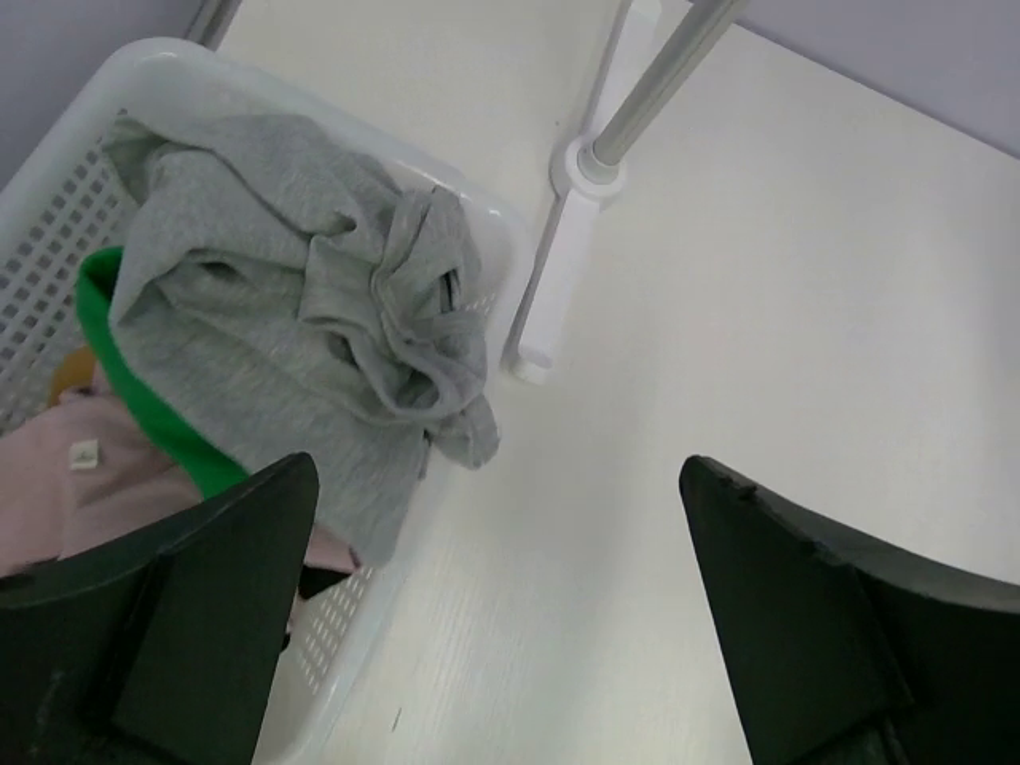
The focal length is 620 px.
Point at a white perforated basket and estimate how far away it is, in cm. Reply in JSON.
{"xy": [61, 206], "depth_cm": 34.3}
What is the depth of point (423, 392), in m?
0.31
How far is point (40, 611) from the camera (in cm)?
6.0
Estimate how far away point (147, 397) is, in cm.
26.8
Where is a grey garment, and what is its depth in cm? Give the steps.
Position in the image: (289, 295)
Edges: (106, 145), (496, 444)
Span in pixels = √((496 - 106)² + (444 - 145)²) = 491 px
Real span ≈ 24.9 cm
Depth = focal length · real span / span in pixels = 620 · 24.9 / 491 = 31.4 cm
